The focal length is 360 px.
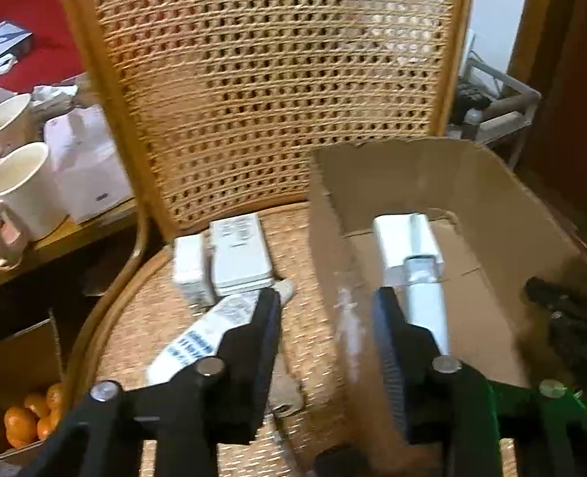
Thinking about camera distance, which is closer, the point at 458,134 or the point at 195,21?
the point at 195,21

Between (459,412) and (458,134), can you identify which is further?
(458,134)

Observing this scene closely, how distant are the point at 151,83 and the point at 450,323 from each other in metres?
0.334

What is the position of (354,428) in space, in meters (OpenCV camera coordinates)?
(0.040, 0.136, 0.225)

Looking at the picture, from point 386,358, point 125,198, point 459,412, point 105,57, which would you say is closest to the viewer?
point 459,412

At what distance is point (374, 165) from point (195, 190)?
17.8 centimetres

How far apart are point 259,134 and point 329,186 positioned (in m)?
0.092

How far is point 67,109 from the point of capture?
20.80 inches

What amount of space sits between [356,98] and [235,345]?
0.305 meters

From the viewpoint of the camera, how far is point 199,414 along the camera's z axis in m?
0.065

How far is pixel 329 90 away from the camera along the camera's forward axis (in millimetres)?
326

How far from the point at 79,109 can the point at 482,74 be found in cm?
96.8

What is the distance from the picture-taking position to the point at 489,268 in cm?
30.0

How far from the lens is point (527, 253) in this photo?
24.1 centimetres

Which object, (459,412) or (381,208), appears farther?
(381,208)

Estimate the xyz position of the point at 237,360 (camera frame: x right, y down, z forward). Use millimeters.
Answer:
(-14, 31, 86)

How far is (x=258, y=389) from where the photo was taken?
7.9cm

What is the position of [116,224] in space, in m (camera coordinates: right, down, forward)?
(-0.215, -0.013, 0.393)

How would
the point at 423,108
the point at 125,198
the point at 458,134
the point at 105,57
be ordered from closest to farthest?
the point at 105,57 → the point at 423,108 → the point at 125,198 → the point at 458,134

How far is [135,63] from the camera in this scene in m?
0.260

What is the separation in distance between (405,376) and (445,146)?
0.892 feet

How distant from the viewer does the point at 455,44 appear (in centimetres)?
30.4

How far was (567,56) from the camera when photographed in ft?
2.257
